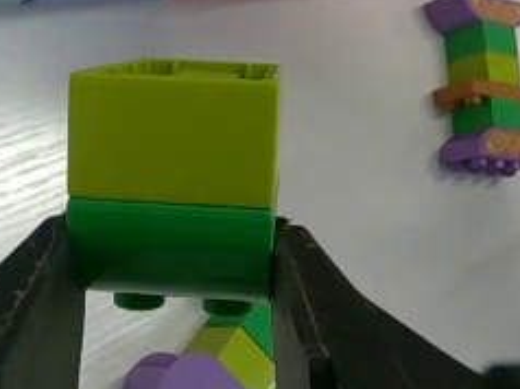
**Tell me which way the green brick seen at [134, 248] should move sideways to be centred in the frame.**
right

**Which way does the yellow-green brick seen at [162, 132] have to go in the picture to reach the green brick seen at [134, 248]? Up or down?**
down

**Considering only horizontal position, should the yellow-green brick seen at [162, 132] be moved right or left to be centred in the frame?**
right

